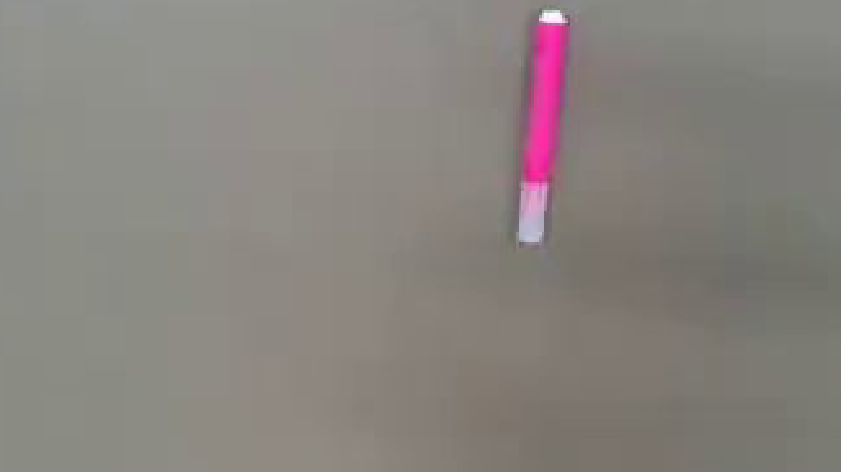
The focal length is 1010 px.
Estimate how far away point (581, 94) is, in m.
0.570
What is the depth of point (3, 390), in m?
0.628
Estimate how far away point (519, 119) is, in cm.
57.5
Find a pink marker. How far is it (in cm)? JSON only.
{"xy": [550, 24], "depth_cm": 55.1}
